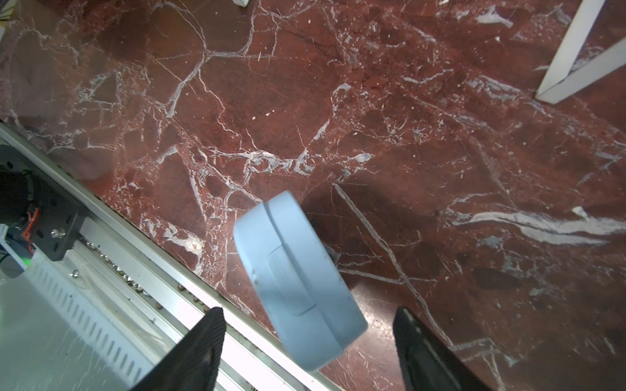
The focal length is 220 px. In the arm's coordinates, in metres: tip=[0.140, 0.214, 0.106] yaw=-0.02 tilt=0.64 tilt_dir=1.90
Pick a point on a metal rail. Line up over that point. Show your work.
Metal rail: pixel (136, 270)
Going straight down, the gripper lands at: (312, 312)
Offset right in the image ≈ -0.224 m
Offset up in the image ≈ -0.010 m, ignoring height (the point only appears above the landing spot because of the viewpoint)
Image right, in the arm's axes = (cos(yaw), sin(yaw)) = (cos(-0.02), sin(-0.02)) = (1.000, -0.020)
Image up, in the arm's axes = (-sin(yaw), cos(yaw)) = (0.020, 1.000)
Move = offset right × image right + offset up × image up = -0.224 × (1.000, -0.020) + (-0.010) × (0.020, 1.000) = (-0.224, -0.006) m
Target = tip + move = (0.140, 0.214) + (-0.224, -0.006) = (-0.084, 0.208) m
Length of the move = √((-0.224)² + (-0.006)²) = 0.224 m
Lined up before moving (within 0.02 m)? 0.224 ≥ 0.02, so no
